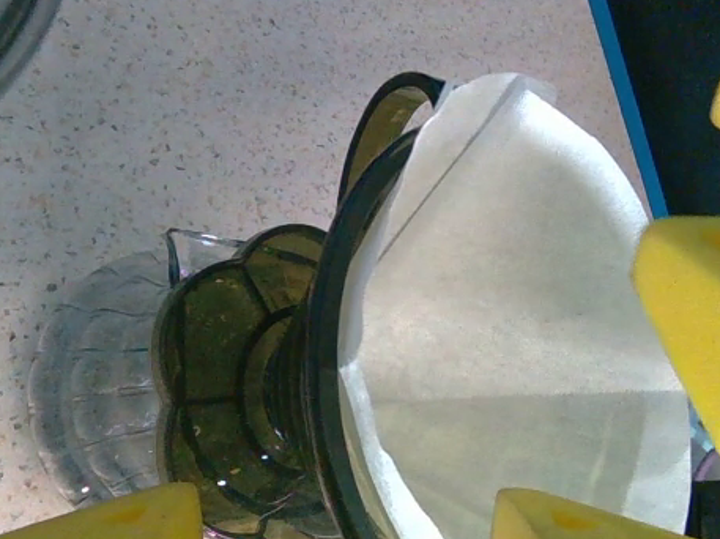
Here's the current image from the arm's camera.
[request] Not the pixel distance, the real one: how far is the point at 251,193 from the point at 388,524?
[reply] About 23.1 cm
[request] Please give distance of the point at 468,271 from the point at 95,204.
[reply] About 17.7 cm
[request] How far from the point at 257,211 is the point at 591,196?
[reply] About 19.9 cm
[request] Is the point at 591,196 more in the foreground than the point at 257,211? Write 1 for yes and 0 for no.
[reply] 1
